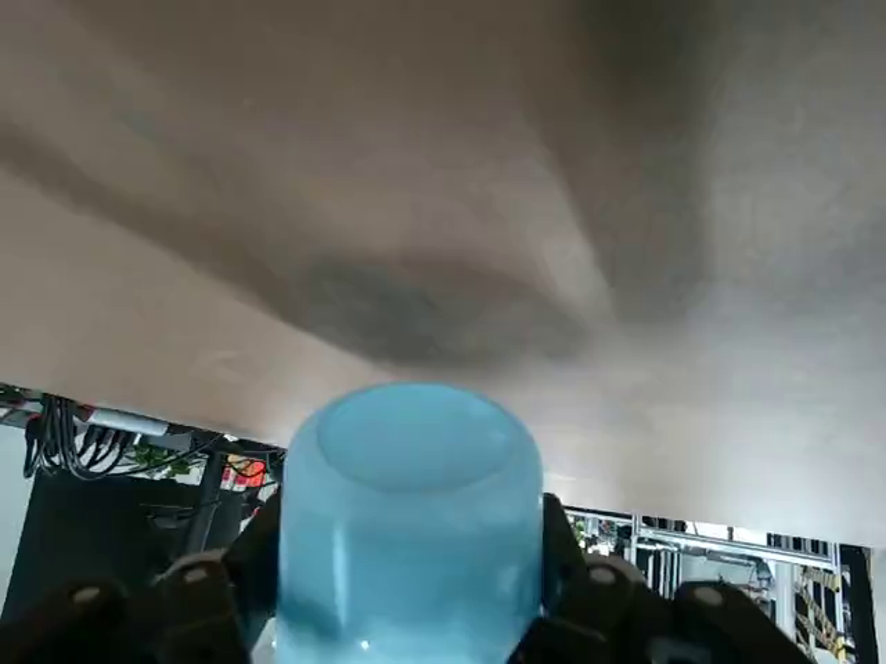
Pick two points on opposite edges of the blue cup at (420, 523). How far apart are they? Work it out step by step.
Real span ≈ 5.5 cm
Edges: (281, 523), (541, 523)
Apparent span = 541 - 281 = 260 px
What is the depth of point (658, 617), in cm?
9.6
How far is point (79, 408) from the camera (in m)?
0.612
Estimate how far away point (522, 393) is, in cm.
20.3
